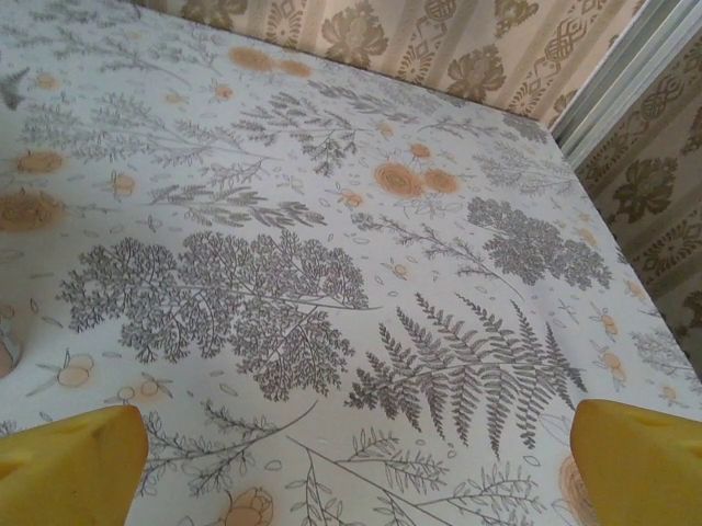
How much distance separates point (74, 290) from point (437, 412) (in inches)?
7.38

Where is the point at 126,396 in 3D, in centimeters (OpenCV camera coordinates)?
(-9.6, 5.6, 17.9)

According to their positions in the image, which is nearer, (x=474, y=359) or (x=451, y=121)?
(x=474, y=359)

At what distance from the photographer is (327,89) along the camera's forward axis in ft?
1.301

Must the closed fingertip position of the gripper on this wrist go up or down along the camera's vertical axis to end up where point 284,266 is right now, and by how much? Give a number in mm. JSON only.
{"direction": "up", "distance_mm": 33}

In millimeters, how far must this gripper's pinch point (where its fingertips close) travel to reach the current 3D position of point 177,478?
113

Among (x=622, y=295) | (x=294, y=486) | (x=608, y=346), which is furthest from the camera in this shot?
(x=622, y=295)

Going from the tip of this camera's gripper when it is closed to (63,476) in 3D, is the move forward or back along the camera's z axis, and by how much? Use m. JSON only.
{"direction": "back", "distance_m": 0.024}

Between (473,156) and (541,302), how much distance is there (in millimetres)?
166

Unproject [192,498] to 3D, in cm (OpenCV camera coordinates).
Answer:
(-6.2, 9.1, 16.4)

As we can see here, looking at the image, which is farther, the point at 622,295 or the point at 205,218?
the point at 622,295

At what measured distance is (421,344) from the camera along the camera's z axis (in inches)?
9.63

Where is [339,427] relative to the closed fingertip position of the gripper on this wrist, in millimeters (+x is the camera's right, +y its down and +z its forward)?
(-8, 42, 106)

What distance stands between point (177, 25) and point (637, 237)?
0.487 m

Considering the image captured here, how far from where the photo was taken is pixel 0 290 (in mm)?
190

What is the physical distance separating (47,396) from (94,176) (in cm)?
13.2

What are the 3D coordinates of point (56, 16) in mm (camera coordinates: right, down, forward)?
(-234, -193, 333)

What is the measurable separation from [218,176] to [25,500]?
0.781 ft

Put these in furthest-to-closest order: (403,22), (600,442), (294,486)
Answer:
1. (403,22)
2. (294,486)
3. (600,442)

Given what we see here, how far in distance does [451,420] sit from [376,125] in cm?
26.2

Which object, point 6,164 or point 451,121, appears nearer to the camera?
point 6,164

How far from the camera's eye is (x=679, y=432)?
73mm

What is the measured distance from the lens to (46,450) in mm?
72

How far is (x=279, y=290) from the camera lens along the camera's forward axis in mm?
237

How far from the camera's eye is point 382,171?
340 millimetres

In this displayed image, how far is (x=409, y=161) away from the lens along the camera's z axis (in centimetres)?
36.3

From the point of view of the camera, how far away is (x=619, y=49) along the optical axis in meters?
0.448
